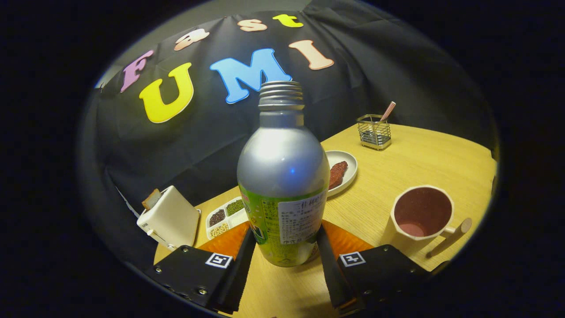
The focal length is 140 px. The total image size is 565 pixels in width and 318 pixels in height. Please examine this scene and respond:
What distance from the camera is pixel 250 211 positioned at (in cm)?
9.2

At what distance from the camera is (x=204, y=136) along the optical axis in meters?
0.517

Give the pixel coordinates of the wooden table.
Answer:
(432, 159)

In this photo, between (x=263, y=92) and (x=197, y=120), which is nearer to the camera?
(x=263, y=92)

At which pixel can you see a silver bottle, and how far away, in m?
(282, 177), 0.072 m

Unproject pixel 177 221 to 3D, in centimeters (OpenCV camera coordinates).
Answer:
(-29.2, 17.2, 27.4)

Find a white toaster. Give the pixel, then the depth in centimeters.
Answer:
[170,218], 25.2 centimeters

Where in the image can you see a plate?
(351, 162)

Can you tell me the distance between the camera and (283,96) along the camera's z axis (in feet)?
0.240

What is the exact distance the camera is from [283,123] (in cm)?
7.8

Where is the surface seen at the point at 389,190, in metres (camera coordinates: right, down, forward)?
(0.214, 0.060, 0.241)

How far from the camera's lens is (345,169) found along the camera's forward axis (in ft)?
1.134

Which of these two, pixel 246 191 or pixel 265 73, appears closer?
pixel 246 191

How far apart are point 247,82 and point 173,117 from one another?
14.65 inches

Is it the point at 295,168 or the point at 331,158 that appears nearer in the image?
the point at 295,168

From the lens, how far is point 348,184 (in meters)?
0.291

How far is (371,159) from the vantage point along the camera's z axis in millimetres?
355

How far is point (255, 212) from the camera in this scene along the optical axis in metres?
0.087

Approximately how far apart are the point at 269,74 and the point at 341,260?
2.439 ft

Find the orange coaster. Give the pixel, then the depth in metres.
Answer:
[220,243], 0.089 metres

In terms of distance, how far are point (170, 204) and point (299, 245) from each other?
0.385 m

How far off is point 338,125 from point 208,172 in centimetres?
69.2

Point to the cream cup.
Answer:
[421, 213]
